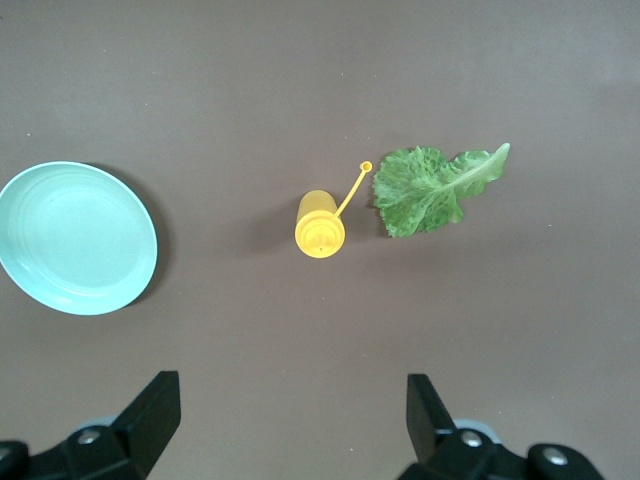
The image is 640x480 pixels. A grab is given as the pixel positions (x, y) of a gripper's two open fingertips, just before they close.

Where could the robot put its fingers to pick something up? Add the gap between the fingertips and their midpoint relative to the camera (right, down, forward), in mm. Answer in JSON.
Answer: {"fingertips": [[285, 233], [353, 224]], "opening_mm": 68, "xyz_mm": [-3, -13, 386]}

